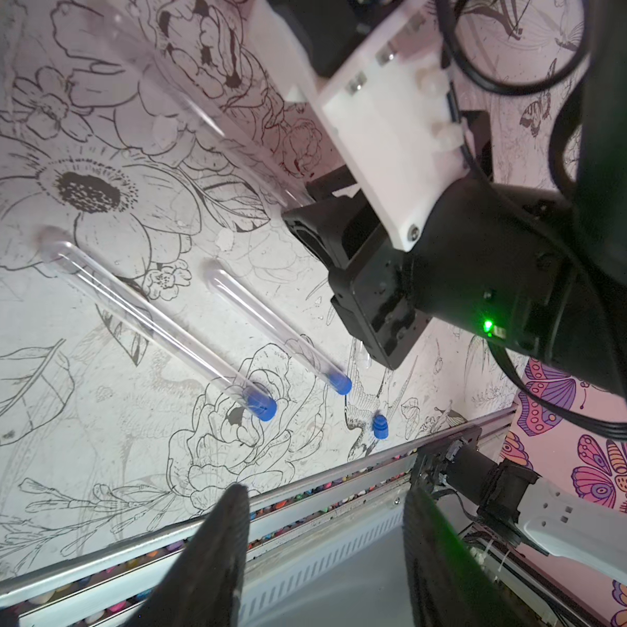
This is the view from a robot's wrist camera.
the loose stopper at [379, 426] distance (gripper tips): 0.280 meters.
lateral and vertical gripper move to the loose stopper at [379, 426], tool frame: Right 0.051 meters, down 0.179 meters.
